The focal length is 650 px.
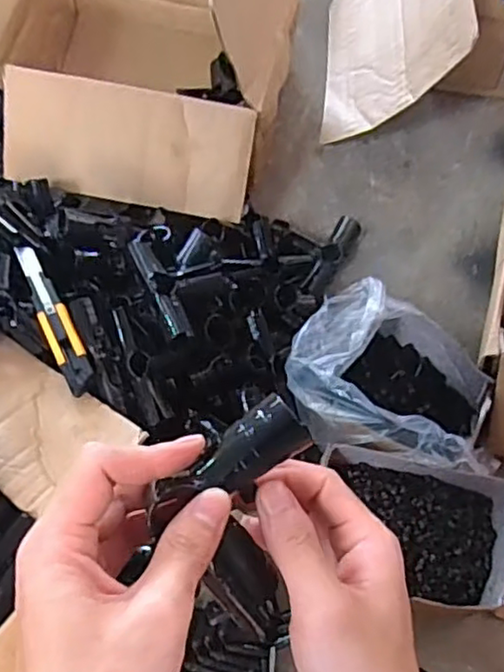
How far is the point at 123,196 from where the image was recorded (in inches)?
34.62

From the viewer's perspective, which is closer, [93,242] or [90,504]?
[90,504]

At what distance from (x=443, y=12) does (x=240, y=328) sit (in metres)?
0.51

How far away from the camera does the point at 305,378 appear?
70.8 centimetres

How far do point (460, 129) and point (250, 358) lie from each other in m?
0.58

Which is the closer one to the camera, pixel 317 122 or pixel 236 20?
pixel 236 20

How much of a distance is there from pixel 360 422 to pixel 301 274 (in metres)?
0.26

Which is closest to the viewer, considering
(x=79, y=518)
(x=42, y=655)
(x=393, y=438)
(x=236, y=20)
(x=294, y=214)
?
(x=42, y=655)

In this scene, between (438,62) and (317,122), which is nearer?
(438,62)

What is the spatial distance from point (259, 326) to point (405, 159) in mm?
429

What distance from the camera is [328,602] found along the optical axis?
10.14 inches

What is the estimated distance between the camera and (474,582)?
25.77 inches

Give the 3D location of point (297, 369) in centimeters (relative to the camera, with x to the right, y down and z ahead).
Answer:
(5.1, 4.2, 70.8)

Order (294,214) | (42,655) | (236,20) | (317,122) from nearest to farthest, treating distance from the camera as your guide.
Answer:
(42,655), (236,20), (294,214), (317,122)

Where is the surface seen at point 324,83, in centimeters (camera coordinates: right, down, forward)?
(11.7, -38.0, 110.8)

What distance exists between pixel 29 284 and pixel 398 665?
2.019 ft

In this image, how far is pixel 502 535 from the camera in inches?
25.50

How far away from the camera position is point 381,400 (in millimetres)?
757

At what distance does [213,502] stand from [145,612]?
0.06 metres

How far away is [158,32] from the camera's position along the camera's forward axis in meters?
1.13

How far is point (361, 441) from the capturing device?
2.253 feet

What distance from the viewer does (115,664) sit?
0.21m

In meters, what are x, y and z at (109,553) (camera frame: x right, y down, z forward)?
(-0.065, 0.101, 0.285)
